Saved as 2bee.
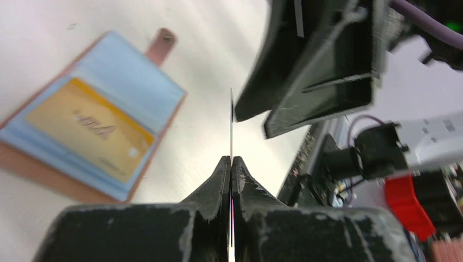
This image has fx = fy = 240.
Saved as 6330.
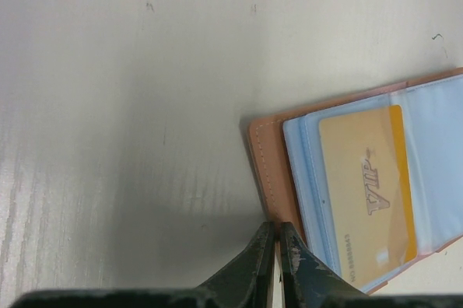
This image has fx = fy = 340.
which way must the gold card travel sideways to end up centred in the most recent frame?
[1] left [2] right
[1] left
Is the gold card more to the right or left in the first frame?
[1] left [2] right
[1] left
